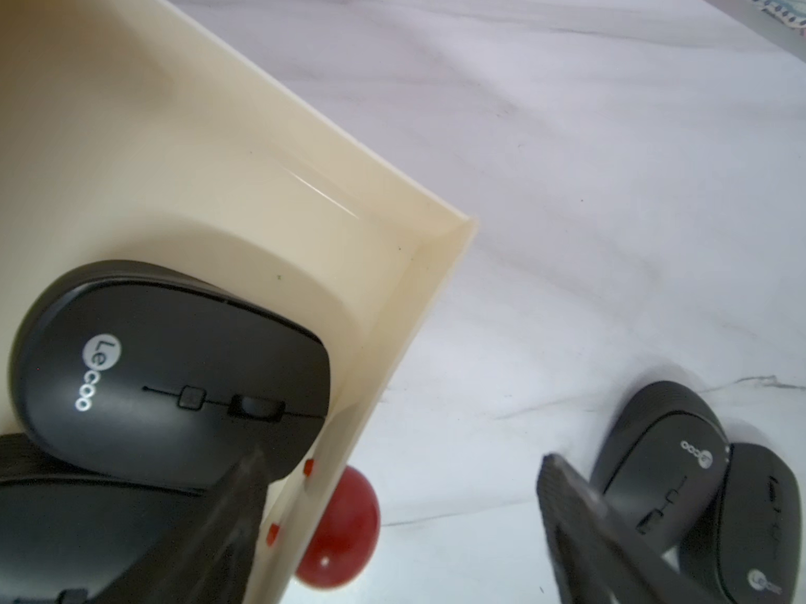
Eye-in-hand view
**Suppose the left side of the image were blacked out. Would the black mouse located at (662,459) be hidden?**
no

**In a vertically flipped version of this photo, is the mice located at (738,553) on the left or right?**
right

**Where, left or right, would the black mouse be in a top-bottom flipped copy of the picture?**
right

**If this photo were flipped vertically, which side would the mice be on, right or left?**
right

